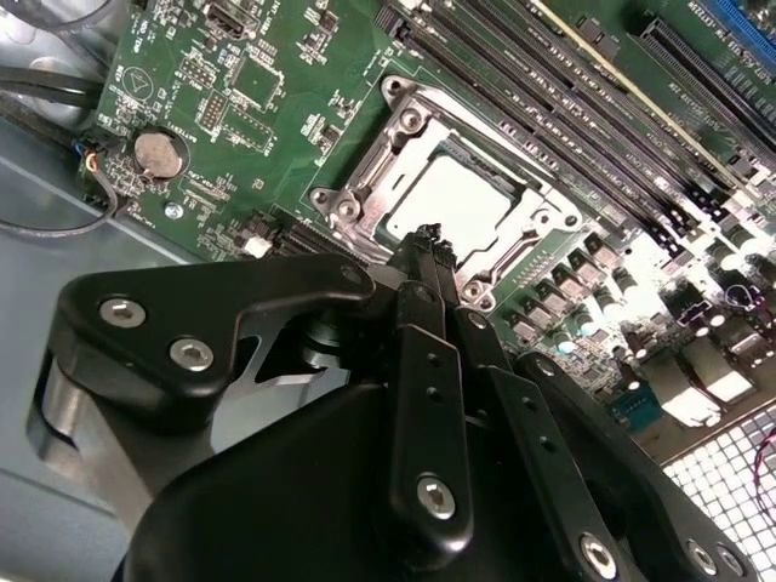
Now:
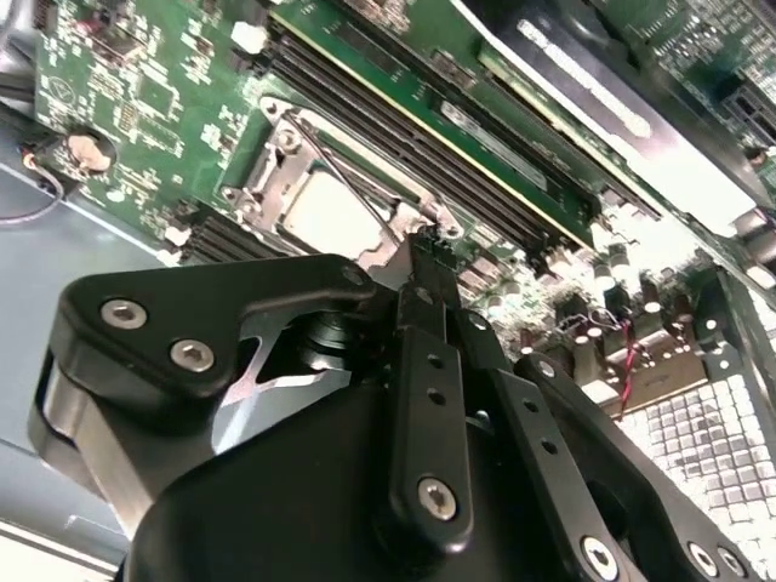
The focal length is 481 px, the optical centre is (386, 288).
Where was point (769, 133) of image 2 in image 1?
out of view
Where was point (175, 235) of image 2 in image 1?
[255, 248]
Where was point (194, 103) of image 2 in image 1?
[301, 89]
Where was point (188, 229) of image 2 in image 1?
[269, 240]
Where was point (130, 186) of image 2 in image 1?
[195, 197]
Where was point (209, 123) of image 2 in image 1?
[314, 111]
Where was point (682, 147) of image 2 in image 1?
out of view
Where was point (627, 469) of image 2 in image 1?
on the gripper
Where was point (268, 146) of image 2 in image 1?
[387, 130]
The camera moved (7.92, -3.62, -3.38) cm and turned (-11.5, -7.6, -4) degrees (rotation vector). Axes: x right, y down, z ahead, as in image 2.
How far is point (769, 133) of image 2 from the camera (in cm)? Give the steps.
Same point in image 1: out of view, so can't triangulate
Estimated depth ≈ 15.6 cm
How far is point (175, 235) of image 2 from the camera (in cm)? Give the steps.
Same point in image 1: (255, 248)
Lens distortion: small
Corrected for the turn = (255, 248) rotated by (11.5, 7.6, 4) degrees = (324, 143)
Disparity in x = 324 - 175 = 149 px
Pixels from centre = 324 - 386 = -62 px
Depth = (focal length · move right - pixels from centre · move ahead) / disparity = (481 · 7.92 - (-62) · (-3.38)) / 149 = (3809.52 - 209.56) / 149 = 3599.96 / 149 = 24.2 cm
